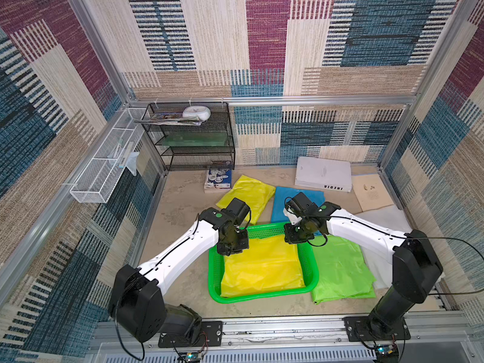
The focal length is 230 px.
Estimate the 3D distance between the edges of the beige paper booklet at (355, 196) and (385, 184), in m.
0.174
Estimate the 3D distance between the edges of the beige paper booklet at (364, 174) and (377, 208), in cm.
18.7
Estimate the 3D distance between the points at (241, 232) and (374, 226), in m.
0.399
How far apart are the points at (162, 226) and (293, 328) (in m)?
0.672
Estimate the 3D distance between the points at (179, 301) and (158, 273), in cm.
45.8
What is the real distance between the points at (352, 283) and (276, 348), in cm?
34.1
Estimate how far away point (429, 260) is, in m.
0.473
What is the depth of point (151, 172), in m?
1.166
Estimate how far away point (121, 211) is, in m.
0.907
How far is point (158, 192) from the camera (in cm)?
119.0
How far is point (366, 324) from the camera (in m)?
0.753
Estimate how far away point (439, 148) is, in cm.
86.2
